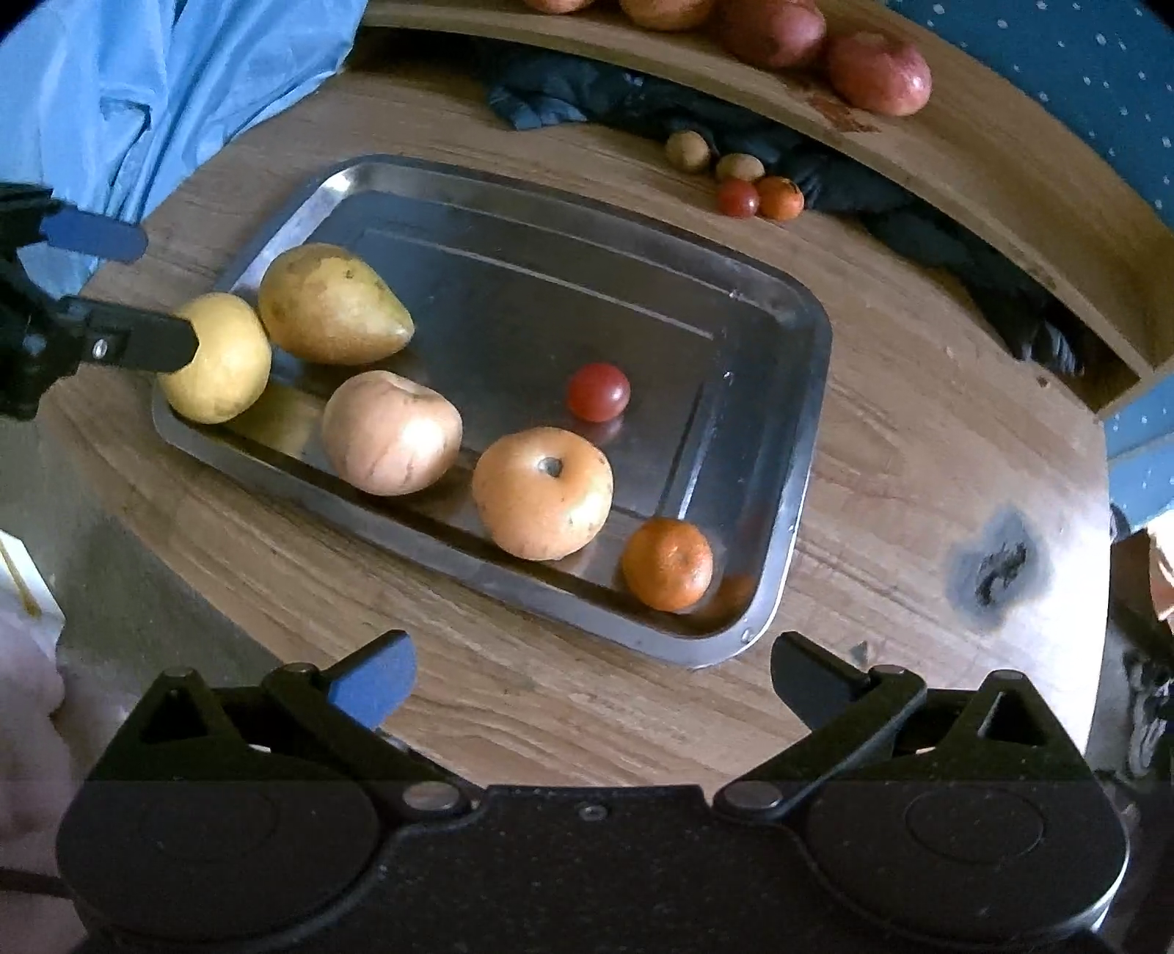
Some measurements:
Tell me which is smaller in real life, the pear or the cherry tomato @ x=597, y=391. The cherry tomato
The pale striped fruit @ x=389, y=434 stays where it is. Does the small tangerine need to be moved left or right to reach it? Left
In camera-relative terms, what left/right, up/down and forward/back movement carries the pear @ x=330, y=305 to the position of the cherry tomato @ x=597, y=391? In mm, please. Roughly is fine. Right: 107 millimetres, down: 35 millimetres, forward: 25 millimetres
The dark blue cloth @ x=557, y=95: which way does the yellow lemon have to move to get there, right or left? Right
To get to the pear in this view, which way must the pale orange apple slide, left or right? Left
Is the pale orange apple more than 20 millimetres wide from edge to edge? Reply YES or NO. YES
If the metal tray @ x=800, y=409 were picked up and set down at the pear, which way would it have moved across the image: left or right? Left
